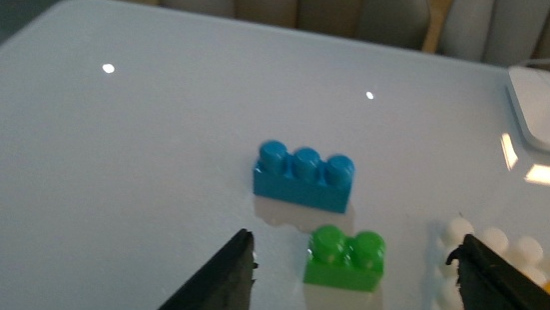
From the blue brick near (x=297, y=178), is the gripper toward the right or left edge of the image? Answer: right
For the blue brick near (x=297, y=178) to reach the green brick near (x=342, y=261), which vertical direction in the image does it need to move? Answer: down
